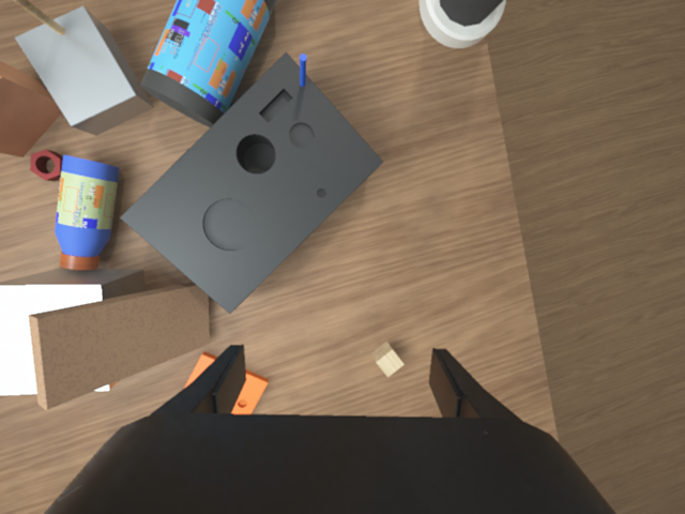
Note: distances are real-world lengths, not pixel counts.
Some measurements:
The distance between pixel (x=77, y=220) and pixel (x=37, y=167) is 7.6 cm.
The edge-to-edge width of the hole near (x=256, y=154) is 3.4 cm.
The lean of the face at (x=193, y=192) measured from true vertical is 90°.
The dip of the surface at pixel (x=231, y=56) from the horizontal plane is 54°.
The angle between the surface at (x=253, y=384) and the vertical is 90°.
